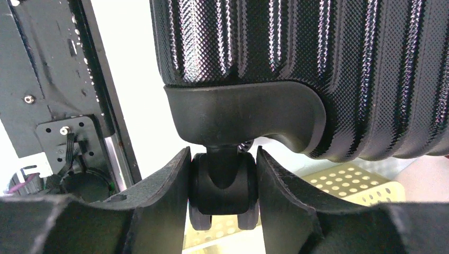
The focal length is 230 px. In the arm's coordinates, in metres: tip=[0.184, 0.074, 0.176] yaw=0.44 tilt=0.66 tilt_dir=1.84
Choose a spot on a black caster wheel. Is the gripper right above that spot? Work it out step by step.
Black caster wheel: pixel (224, 185)
Going straight down, the gripper lands at: (223, 152)
Error right in the picture ≈ -0.004 m
Error up in the picture ≈ -0.005 m
Picture right, in the arm's axes = (cos(yaw), sin(yaw)) = (cos(0.44), sin(0.44)) = (0.905, 0.426)
Picture up, in the arm's axes = (-sin(yaw), cos(yaw)) = (-0.426, 0.905)
Move = error right · picture right + error up · picture up = -0.004 · (0.905, 0.426) + (-0.005) · (-0.426, 0.905) = (-0.001, -0.006) m
New position = tip + move = (0.184, 0.074) + (-0.001, -0.006) = (0.183, 0.068) m
Length of the move = √((-0.001)² + (-0.006)²) = 0.006 m
Lined up (within 0.02 m)? 0.006 < 0.02, so yes
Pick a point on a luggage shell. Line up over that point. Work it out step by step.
Luggage shell: pixel (317, 63)
Going straight down, the gripper lands at: (223, 152)
Error right in the picture ≈ 0.033 m
Error up in the picture ≈ 0.055 m
Picture right, in the arm's axes = (cos(yaw), sin(yaw)) = (cos(0.44), sin(0.44)) = (0.905, 0.426)
Picture up, in the arm's axes = (-sin(yaw), cos(yaw)) = (-0.426, 0.905)
Move = error right · picture right + error up · picture up = 0.033 · (0.905, 0.426) + 0.055 · (-0.426, 0.905) = (0.006, 0.064) m
New position = tip + move = (0.184, 0.074) + (0.006, 0.064) = (0.190, 0.138) m
Length of the move = √(0.006² + 0.064²) = 0.064 m
Lined up already (within 0.02 m)? 0.064 ≥ 0.02, so no
